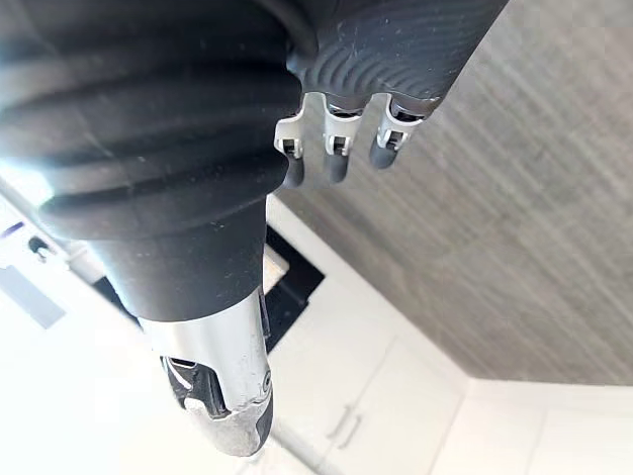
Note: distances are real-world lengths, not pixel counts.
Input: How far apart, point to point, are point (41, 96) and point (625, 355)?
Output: 130.0 cm
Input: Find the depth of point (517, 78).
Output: 59.6 cm
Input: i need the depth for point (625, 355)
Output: 88.3 cm
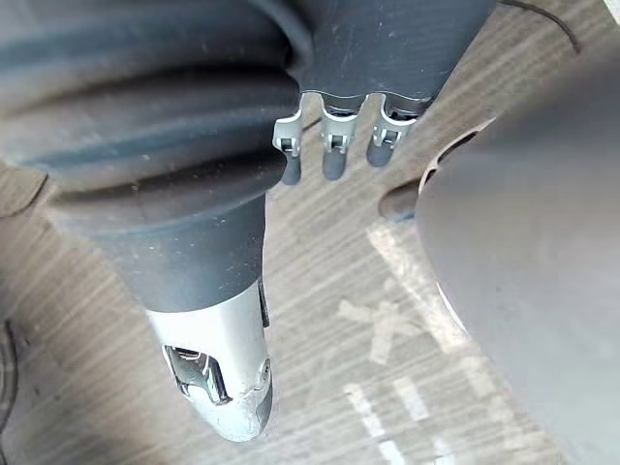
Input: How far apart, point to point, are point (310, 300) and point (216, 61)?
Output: 66.5 cm
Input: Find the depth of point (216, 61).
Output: 4.6 cm
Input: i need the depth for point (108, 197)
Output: 4.9 cm
